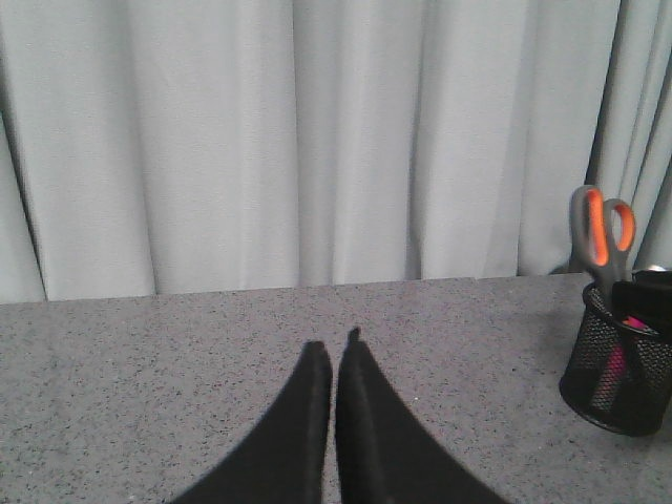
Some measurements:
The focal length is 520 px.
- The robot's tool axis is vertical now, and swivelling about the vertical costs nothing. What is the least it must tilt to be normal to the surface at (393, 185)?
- 88 deg
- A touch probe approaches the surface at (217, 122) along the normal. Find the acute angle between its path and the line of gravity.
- 90 deg
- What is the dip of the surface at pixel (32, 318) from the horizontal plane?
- 0 deg
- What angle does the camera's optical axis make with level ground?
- 26 deg
